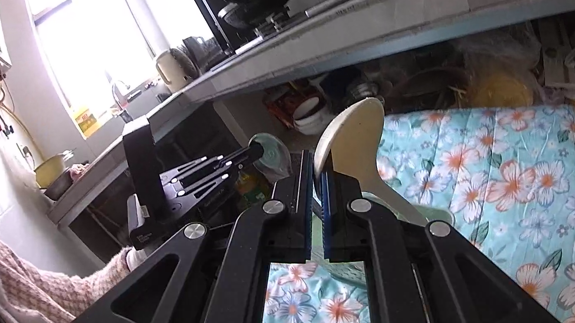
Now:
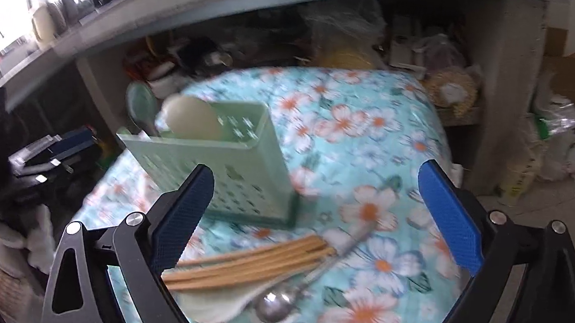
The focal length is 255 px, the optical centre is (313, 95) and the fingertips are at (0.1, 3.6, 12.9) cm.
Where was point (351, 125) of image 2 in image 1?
[521, 188]
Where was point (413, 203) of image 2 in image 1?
[568, 281]
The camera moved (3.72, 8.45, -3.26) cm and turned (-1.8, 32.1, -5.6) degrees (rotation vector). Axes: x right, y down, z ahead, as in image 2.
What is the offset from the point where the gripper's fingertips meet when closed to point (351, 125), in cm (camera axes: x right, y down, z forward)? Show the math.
Same point in image 1: (521, 188)
Lens distortion: too large to triangulate
Estimated depth ≈ 37.2 cm
Right of the camera = (x - centre x) × depth / focal length = (351 - 313) × 37.2 / 255 = 5.5 cm
Down from the camera = (y - centre y) × depth / focal length = (125 - 95) × 37.2 / 255 = 4.4 cm
Offset = (right, down, depth) - fingertips = (5.5, 4.4, 37.2) - (0.1, 3.6, 12.9) = (5.4, 0.8, 24.3) cm
If I closed now, would that point be between the fingertips? no
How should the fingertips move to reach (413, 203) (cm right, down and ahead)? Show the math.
Same point in image 1: (568, 281)
Lens distortion: too large to triangulate
Estimated depth ≈ 25.4 cm
Right of the camera ≈ 11.3 cm
Down from the camera ≈ 12.2 cm
Offset = (right, down, depth) - fingertips = (11.3, 12.2, 25.4) - (0.1, 3.6, 12.9) = (11.2, 8.6, 12.5) cm
If I closed now, would that point be between the fingertips? no
